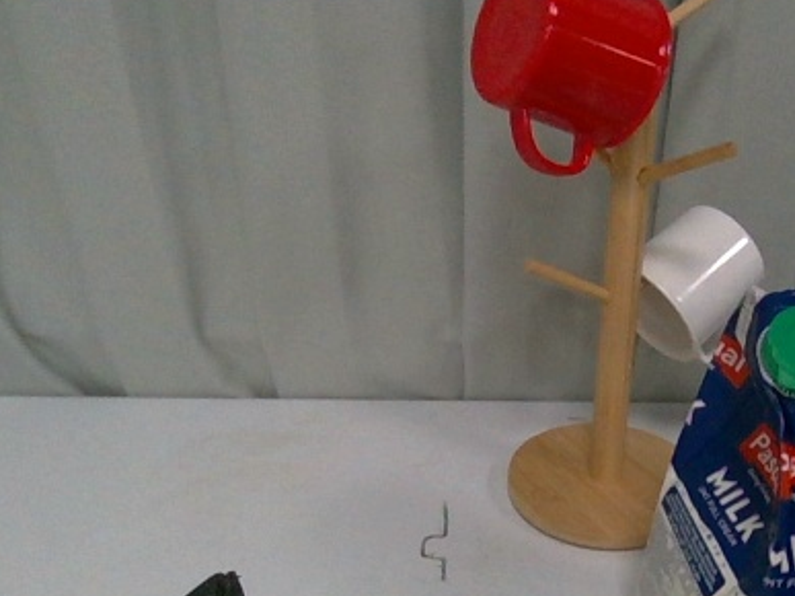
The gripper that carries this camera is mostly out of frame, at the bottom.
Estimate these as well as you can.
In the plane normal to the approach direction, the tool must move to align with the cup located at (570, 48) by 26 mm to the right and 28 mm up.
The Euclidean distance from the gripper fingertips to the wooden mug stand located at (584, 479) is 433 mm.
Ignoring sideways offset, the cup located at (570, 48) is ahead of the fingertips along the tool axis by 307 mm.
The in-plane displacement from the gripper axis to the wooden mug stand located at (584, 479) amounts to 52 mm to the right and 235 mm down.
